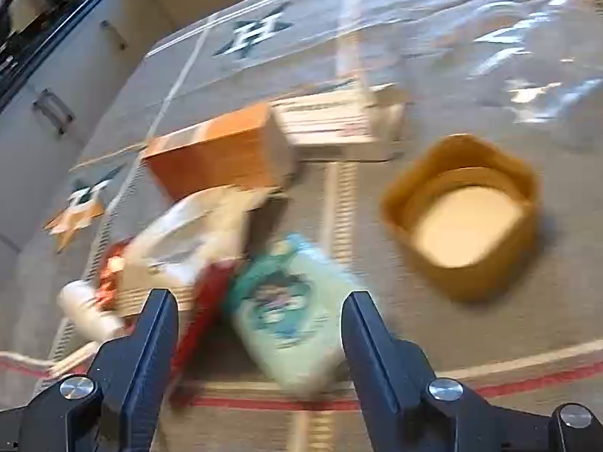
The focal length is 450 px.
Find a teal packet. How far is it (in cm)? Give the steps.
Pixel: (295, 316)
Endpoints: (257, 365), (337, 261)
Size in pixels = sqrt((337 - 257)^2 + (365 - 261)^2) = 131 px
Physical size: about 6.1 cm
Depth = focal length * physical size / size in pixels = 450 * 6.1 / 131 = 21.0 cm
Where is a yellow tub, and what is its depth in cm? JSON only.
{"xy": [464, 220], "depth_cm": 20.5}
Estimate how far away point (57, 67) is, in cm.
122.8
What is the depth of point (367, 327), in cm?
9.9
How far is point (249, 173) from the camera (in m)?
0.294
